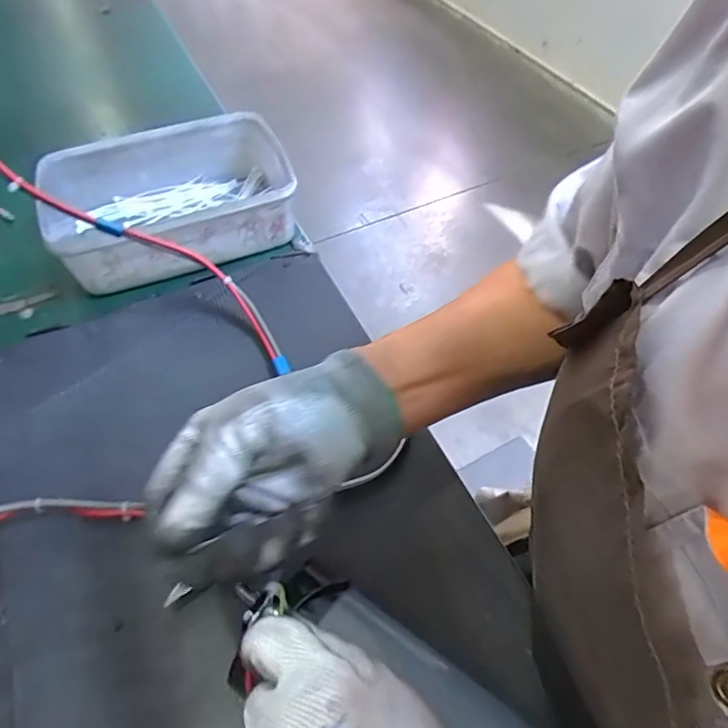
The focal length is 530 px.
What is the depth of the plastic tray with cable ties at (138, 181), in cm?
51.8
